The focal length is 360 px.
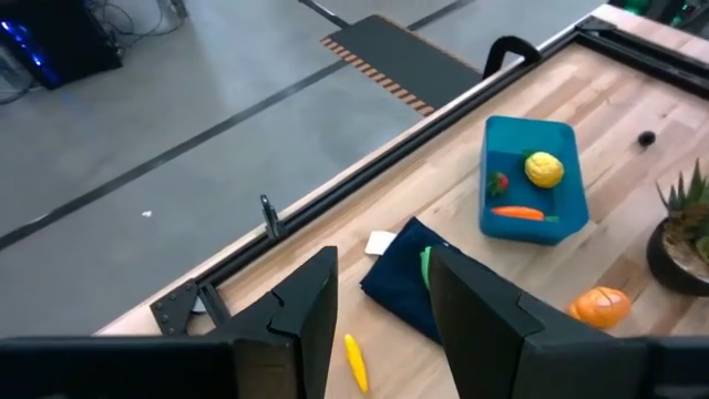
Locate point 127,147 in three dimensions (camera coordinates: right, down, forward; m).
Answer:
(-1.213, -0.289, 1.888)

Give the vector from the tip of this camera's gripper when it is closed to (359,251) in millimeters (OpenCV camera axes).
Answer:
(-6, 49, 397)

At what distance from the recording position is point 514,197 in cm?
54.0

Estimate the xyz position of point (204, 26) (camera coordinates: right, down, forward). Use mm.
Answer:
(-1094, -1267, 2558)

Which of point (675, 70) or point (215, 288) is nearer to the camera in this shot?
point (215, 288)

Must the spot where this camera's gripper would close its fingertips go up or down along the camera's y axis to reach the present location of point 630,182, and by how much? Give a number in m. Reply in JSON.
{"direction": "up", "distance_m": 0.050}

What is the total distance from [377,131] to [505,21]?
4.565 feet

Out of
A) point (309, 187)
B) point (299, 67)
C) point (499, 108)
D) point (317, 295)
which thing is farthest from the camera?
point (299, 67)

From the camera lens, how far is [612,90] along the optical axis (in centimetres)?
68.0

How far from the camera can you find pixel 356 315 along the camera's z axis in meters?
0.456

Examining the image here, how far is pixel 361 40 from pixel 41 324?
220.3cm

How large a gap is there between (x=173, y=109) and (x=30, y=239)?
0.933 metres

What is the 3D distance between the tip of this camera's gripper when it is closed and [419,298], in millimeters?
362

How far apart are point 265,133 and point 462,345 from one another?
190.8cm

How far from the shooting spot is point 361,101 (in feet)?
6.498

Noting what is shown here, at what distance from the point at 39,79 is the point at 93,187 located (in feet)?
3.578

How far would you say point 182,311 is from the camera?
462 millimetres

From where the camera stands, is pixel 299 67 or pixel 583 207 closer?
pixel 583 207

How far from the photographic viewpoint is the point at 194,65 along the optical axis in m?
2.281

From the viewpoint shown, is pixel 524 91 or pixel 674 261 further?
pixel 524 91

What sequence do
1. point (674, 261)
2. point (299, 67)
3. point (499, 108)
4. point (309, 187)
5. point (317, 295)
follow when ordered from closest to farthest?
point (317, 295), point (674, 261), point (499, 108), point (309, 187), point (299, 67)

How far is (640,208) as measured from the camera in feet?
1.715

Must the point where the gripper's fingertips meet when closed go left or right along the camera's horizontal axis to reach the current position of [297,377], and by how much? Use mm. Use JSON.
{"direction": "left", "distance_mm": 20}

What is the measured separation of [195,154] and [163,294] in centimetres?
150.4

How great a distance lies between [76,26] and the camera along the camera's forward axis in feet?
6.836

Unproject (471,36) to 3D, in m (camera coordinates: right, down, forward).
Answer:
(0.753, -1.092, 2.342)

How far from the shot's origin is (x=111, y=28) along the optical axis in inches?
96.22
